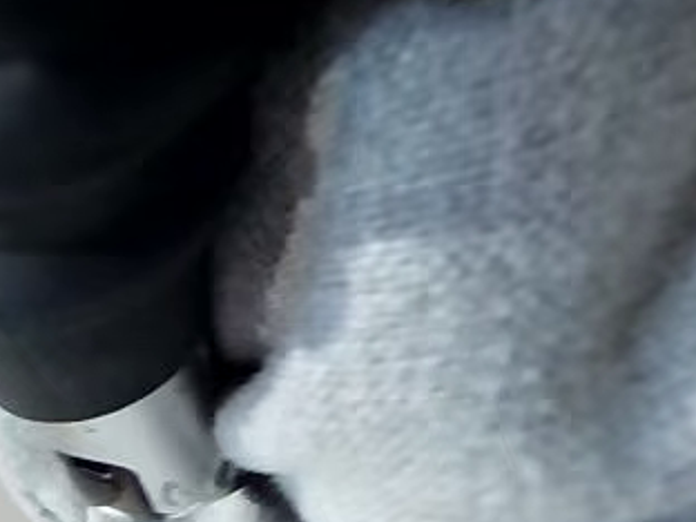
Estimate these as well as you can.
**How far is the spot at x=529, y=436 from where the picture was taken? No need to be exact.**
Roughly 53 mm

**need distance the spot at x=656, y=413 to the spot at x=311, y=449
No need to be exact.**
Roughly 29 mm

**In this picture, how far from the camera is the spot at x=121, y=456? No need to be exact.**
Roughly 79 mm

